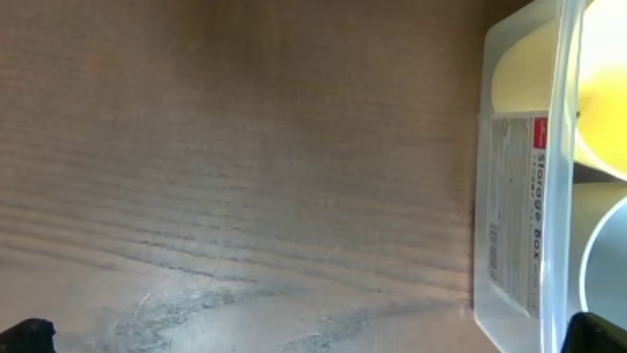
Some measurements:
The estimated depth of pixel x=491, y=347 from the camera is 29.4 centimeters.
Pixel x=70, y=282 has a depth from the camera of 26.5 centimeters.
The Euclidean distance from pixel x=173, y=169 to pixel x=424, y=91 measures 13.5 centimeters.
